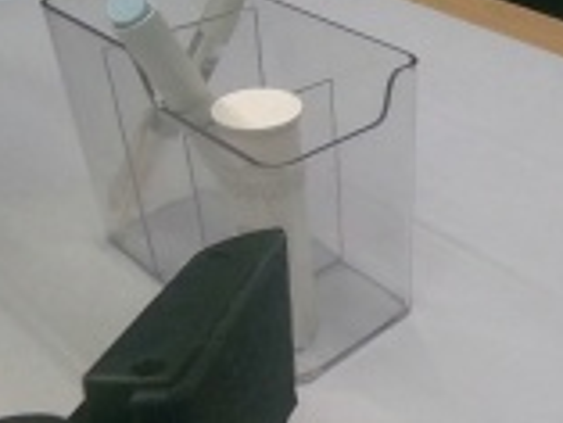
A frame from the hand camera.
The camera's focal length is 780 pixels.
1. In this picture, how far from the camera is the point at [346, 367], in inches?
The point at [346, 367] sits 10.7 in from the camera.
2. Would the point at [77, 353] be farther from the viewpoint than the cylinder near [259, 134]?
Yes
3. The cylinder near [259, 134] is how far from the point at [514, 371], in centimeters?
As the crow flies, the point at [514, 371] to the cylinder near [259, 134] is 12.0 cm.
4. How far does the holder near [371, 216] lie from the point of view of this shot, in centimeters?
Seen from the camera, the holder near [371, 216] lies at a depth of 25.2 cm.
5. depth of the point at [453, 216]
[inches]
The range from the camera to the point at [453, 216] is 13.5 in.
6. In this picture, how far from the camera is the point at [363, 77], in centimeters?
From the lens, the point at [363, 77] is about 25.6 cm away.
